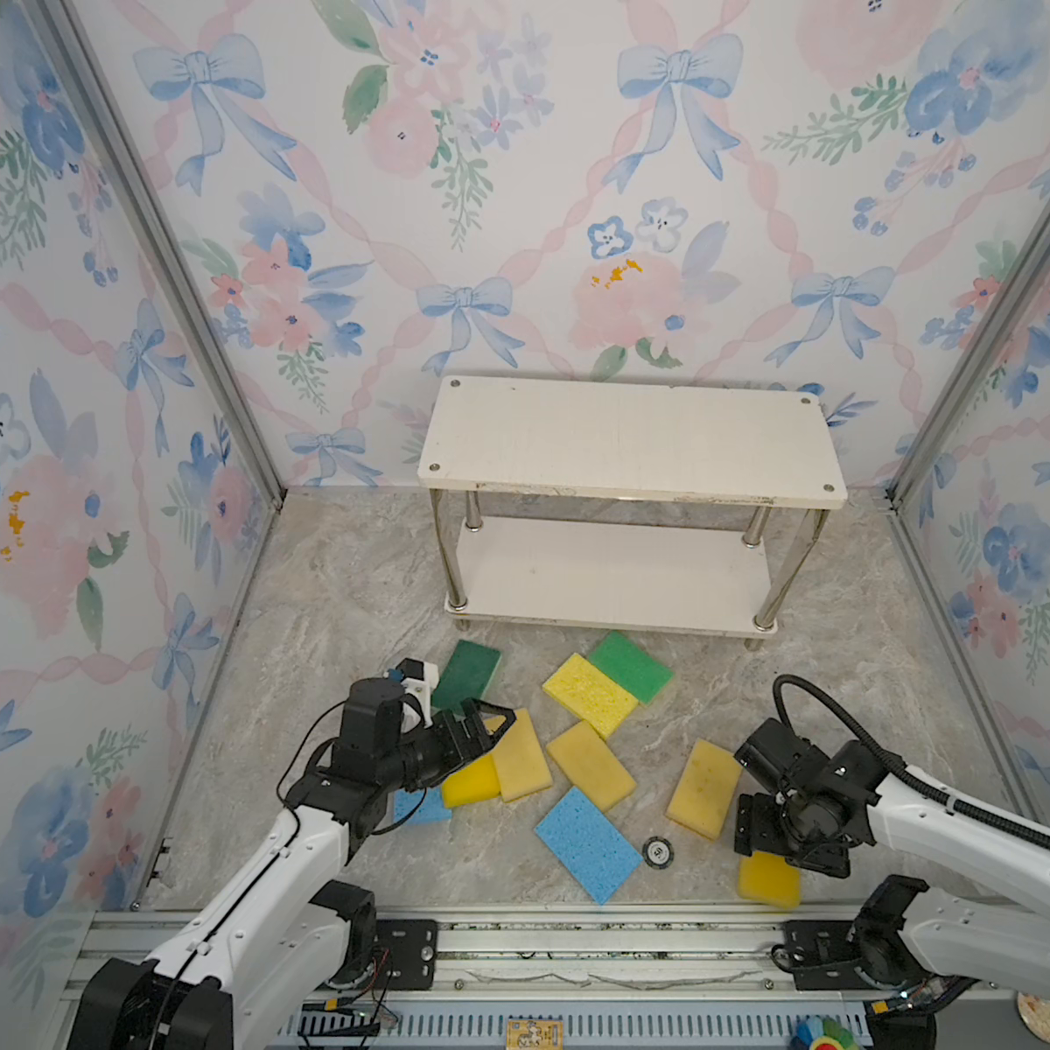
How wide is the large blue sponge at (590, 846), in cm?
8.6
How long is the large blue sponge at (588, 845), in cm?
12.4
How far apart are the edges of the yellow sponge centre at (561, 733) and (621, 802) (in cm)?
12.3
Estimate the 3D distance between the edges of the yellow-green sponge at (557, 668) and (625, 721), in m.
0.13
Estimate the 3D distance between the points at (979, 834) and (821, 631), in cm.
55.0
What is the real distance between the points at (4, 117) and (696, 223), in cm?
78.7
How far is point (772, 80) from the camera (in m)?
0.78
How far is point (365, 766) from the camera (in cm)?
66.0
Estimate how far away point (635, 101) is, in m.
0.79
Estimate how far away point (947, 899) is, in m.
0.63
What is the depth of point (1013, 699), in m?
0.98
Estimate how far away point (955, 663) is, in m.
1.02
